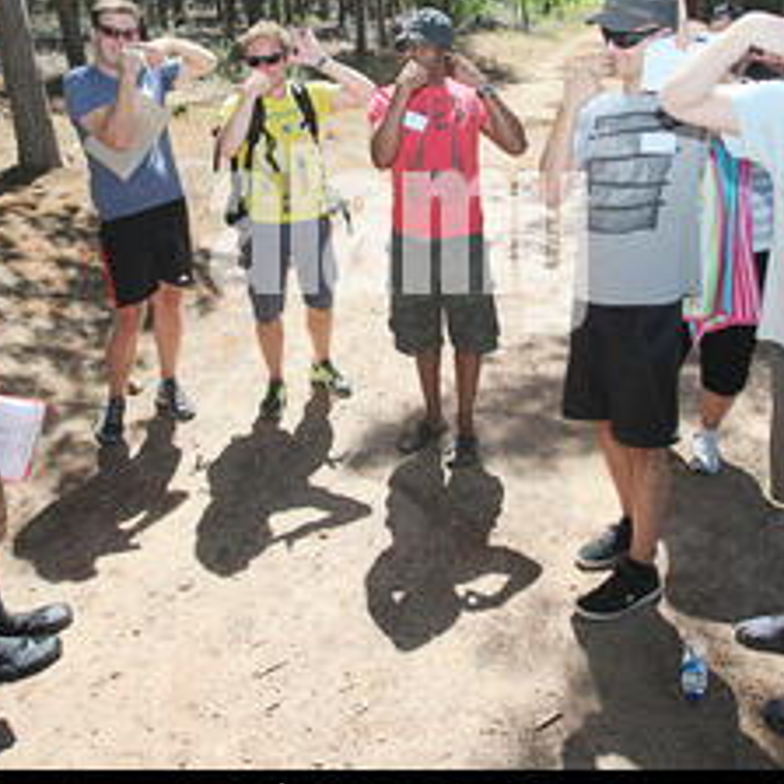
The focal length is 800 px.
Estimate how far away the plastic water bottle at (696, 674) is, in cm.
295.1
